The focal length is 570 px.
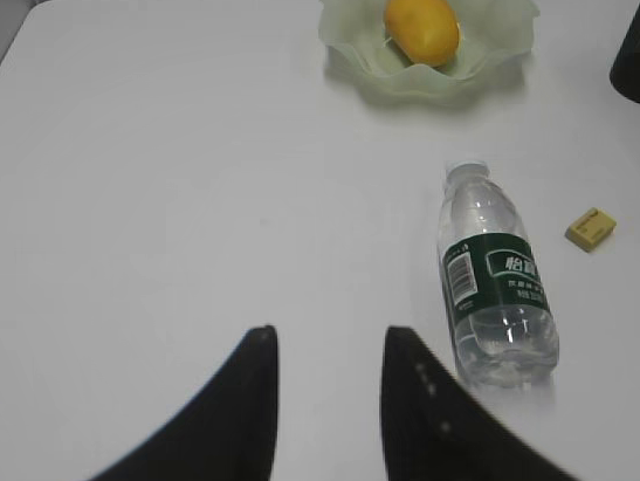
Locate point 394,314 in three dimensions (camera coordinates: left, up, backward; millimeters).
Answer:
(-52, -51, -405)

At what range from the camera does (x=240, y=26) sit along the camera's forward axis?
2.073ft

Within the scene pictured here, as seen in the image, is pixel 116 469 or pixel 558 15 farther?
pixel 558 15

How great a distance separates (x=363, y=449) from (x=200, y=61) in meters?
0.422

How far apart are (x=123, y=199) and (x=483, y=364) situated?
1.004 feet

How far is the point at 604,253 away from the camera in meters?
0.437

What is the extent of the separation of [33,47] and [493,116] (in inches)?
18.89

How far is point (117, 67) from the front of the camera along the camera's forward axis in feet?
1.921

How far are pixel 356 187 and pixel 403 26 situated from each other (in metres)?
0.191

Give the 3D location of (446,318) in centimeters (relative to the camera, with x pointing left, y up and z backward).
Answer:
(-8.7, -5.4, -40.2)

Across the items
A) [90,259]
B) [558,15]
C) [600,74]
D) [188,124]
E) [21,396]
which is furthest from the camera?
[558,15]

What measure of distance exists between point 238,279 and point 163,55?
30.2 cm

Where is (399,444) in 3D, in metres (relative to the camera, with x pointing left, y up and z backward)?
(-0.014, -0.035, -0.101)

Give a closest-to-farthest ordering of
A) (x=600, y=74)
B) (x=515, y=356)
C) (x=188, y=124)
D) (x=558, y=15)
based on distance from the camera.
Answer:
(x=515, y=356)
(x=188, y=124)
(x=600, y=74)
(x=558, y=15)

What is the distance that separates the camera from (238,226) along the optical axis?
454mm

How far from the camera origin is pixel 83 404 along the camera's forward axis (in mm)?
366

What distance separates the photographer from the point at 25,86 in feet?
1.856

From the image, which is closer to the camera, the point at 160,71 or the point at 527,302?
the point at 527,302

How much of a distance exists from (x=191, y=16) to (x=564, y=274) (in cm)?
48.0

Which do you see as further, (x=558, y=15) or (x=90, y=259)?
(x=558, y=15)

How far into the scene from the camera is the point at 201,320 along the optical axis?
402mm

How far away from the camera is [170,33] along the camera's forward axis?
62.3 cm

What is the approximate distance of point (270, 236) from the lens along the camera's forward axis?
17.63 inches
